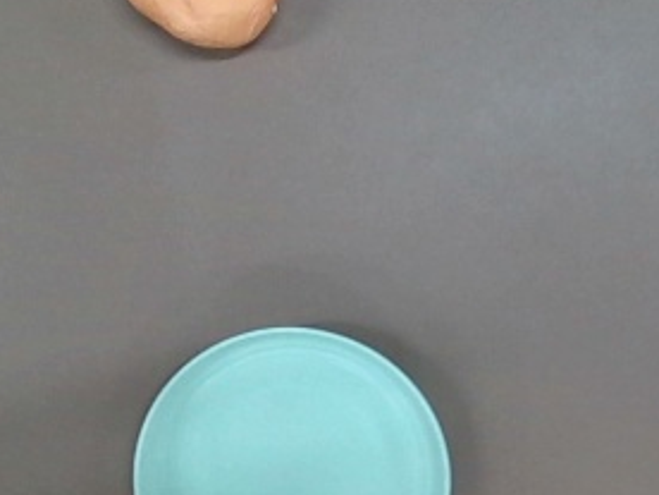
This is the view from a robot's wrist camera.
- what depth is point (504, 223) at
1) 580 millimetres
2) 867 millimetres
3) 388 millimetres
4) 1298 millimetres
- 1
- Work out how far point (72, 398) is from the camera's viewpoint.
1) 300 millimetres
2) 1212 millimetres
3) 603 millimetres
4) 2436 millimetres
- 3
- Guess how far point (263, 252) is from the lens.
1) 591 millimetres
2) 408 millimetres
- 1
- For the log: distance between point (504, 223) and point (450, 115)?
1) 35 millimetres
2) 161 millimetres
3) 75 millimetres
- 3
